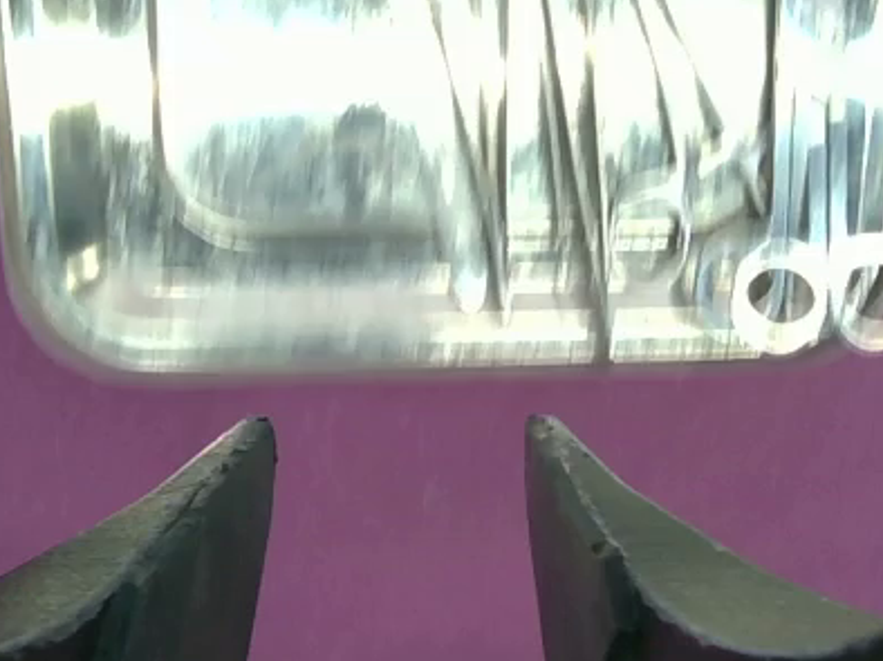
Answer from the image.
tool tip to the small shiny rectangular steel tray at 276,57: 0.12 metres
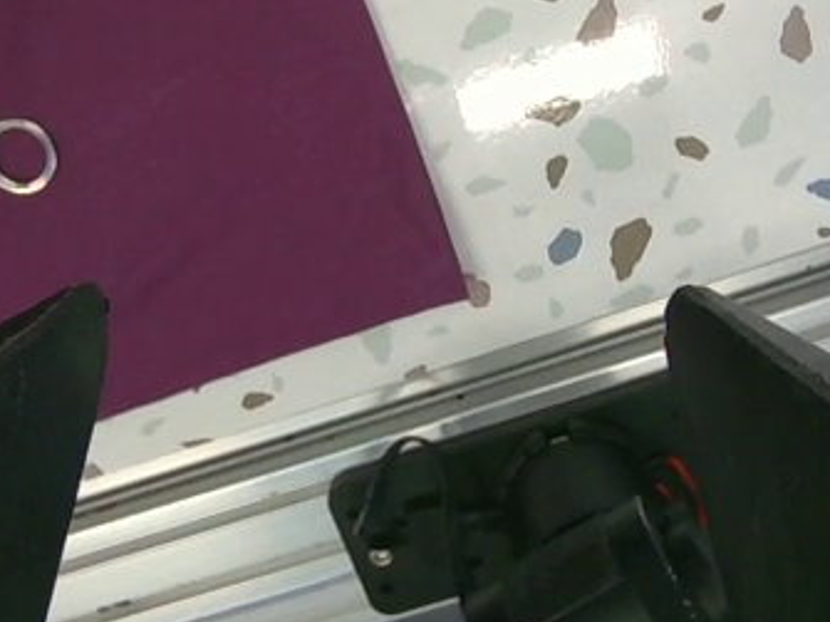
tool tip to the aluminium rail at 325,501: 0.29 metres
